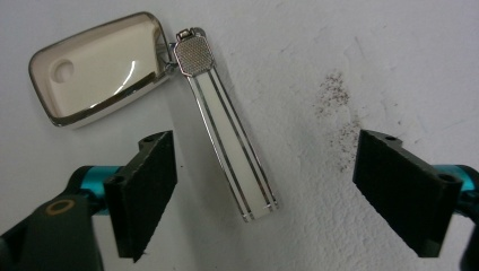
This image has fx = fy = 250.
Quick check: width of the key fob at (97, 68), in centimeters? 4.5 centimeters
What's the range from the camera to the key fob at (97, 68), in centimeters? 12.6 centimeters
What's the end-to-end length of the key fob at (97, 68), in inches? 2.8 inches
